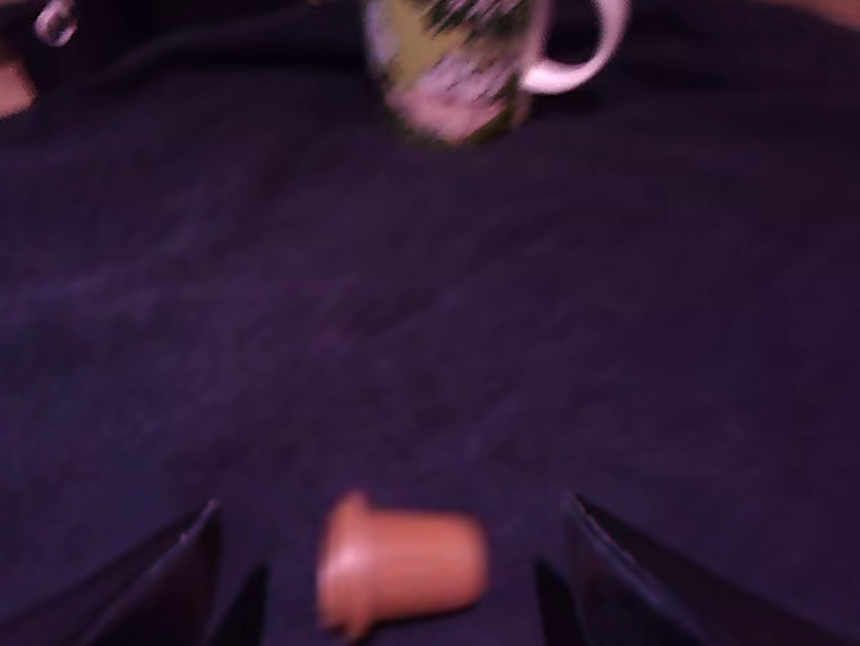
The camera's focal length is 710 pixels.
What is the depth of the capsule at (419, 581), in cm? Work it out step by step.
True size ≈ 3.8 cm
Edge pixels: (318, 560), (482, 595)
Size in pixels = sqrt((482 - 318)^2 + (595 - 560)^2) = 168 px
Distance from the camera = focal length * true size / size in pixels = 710 * 3.8 / 168 = 16.1 cm
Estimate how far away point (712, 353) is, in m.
0.215
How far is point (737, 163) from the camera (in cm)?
27.8
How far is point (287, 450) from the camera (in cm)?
19.9
